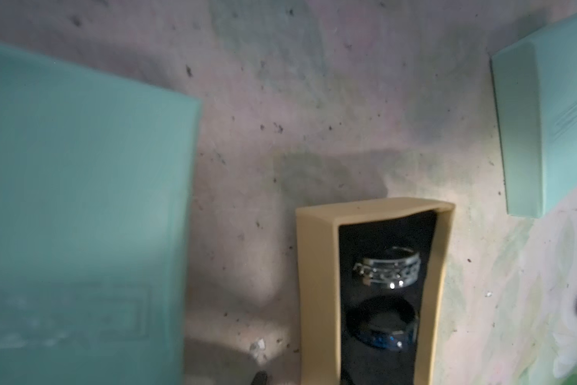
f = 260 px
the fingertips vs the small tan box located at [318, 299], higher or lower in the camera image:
lower
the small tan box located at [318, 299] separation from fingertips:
31 millimeters
